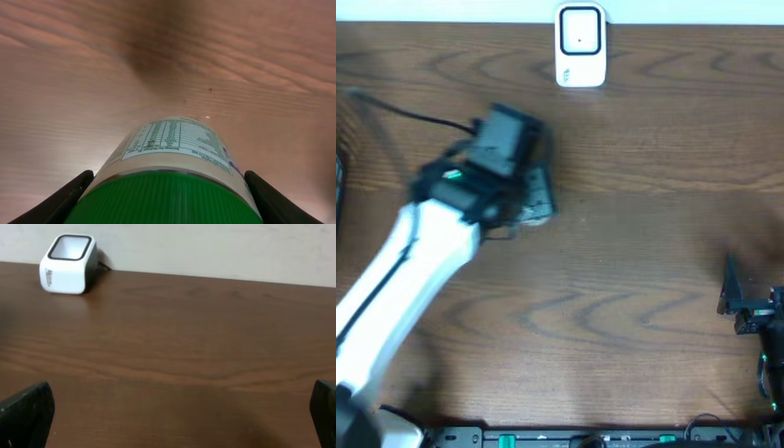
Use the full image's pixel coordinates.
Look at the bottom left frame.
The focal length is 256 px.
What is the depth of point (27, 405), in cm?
8.2
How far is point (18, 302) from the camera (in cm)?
46.3
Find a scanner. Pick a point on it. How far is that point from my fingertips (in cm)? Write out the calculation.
Where the fingertips would meet: pixel (178, 405), depth ≈ 9.5 cm
Scanner: pixel (71, 264), depth ≈ 46.9 cm
Forward = object depth - fingertip depth = 46.9 - 9.5 = 37.4 cm
Right of the fingertips ≈ -19.9 cm
Down from the fingertips ≈ -12.2 cm
Distance = √(forward² + right² + down²) = √(37.4² + (-19.9)² + (-12.2)²) = 44.1 cm
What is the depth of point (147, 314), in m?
0.450
